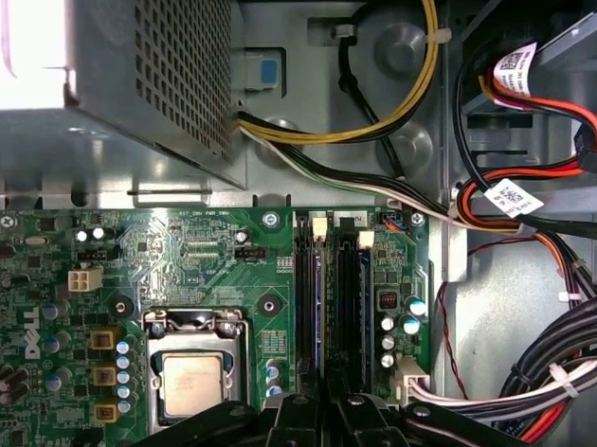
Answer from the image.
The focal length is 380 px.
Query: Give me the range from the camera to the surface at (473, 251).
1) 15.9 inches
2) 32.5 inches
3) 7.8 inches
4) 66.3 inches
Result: 3
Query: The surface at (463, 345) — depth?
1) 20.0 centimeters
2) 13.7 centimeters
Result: 1
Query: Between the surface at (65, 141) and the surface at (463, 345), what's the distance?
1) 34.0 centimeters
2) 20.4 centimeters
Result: 2
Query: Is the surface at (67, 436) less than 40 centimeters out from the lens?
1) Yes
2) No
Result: 1
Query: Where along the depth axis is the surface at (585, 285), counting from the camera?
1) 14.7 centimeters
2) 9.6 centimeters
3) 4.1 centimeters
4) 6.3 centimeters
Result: 1
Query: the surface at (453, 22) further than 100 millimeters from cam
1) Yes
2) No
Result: 1
